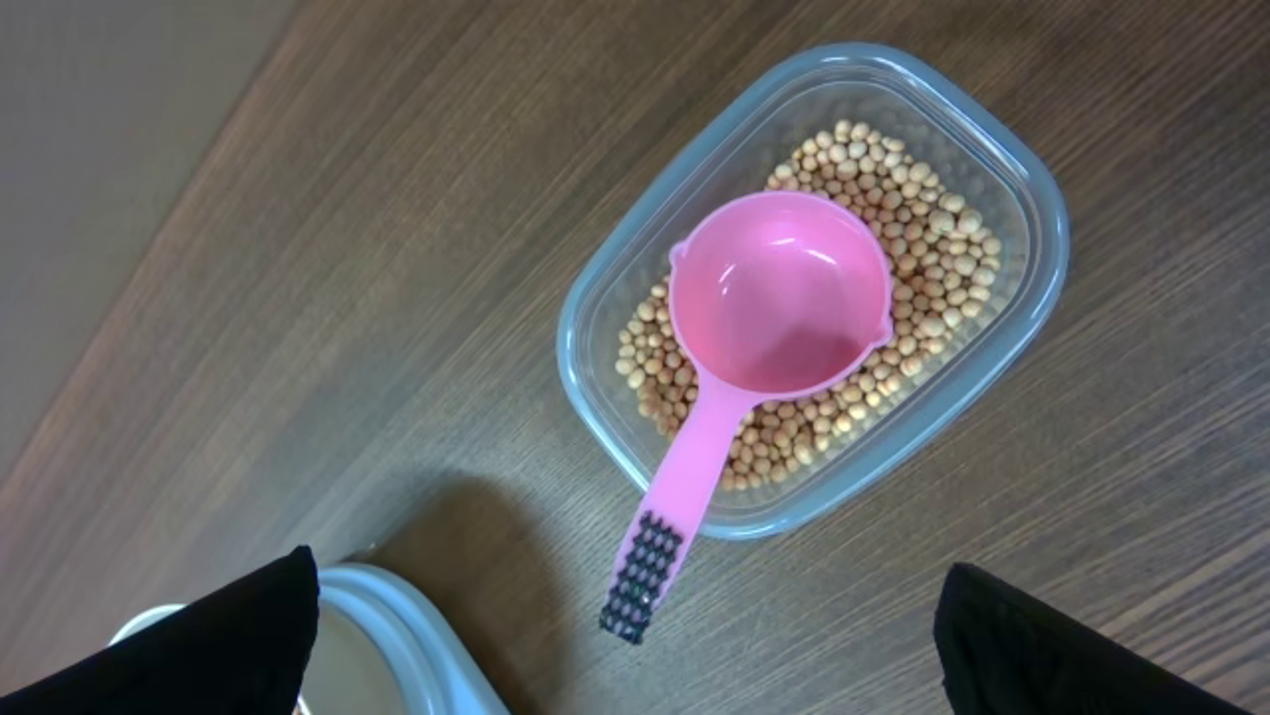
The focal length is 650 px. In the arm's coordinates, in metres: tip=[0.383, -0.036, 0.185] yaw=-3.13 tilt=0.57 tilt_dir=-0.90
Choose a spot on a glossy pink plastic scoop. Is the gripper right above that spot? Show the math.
Glossy pink plastic scoop: at (778, 267)
Going straight down, the gripper lands at: (782, 457)
Gap right in the picture ≈ -0.001 m
Gap up in the picture ≈ 0.070 m
Picture right, in the arm's axes = (cos(yaw), sin(yaw)) = (cos(-3.13), sin(-3.13)) = (-1.000, -0.012)
Picture up, in the arm's axes = (-sin(yaw), cos(yaw)) = (0.012, -1.000)
Move = gap right × picture right + gap up × picture up = -0.001 × (-1.000, -0.012) + 0.070 × (0.012, -1.000) = (0.002, -0.070) m
Goal = tip + move = (0.383, -0.036) + (0.002, -0.070) = (0.385, -0.106) m
Distance to move = √(0.002² + (-0.070)²) = 0.070 m
Lined up (within 0.02 m)? 0.070 ≥ 0.02, so no
